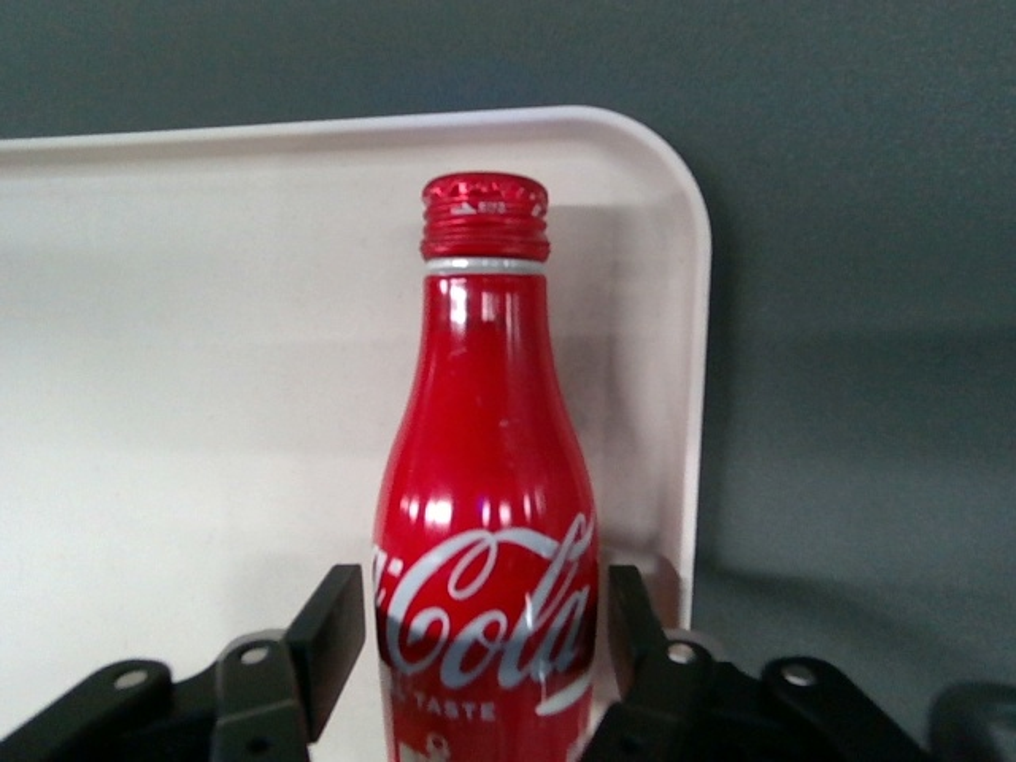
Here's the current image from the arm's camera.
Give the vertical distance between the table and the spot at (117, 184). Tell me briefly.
Its height is 0.0 centimetres.
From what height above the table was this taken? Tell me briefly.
It's 16.4 centimetres up.
